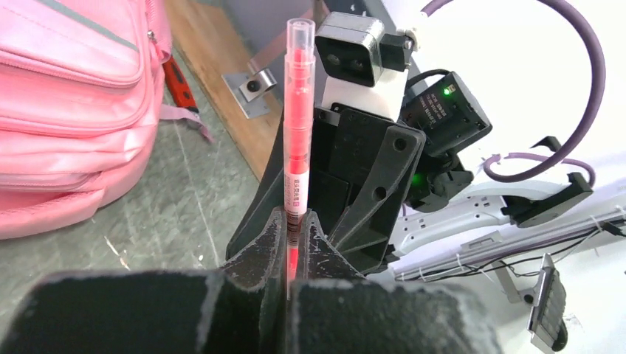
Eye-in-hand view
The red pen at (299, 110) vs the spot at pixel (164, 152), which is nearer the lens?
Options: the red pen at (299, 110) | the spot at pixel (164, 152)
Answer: the red pen at (299, 110)
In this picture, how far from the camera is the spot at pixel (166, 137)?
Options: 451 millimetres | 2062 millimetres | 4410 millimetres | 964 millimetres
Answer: 451 millimetres
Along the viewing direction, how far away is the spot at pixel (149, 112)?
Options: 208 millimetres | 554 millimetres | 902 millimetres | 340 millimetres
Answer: 340 millimetres
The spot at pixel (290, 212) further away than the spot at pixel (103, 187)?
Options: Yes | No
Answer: No
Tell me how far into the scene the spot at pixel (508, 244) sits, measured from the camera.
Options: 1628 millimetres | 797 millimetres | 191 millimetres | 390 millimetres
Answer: 797 millimetres
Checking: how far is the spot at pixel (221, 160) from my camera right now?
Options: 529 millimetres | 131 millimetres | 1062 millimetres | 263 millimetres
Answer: 529 millimetres
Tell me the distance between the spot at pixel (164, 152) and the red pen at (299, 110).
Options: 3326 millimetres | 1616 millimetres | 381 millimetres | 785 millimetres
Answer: 381 millimetres
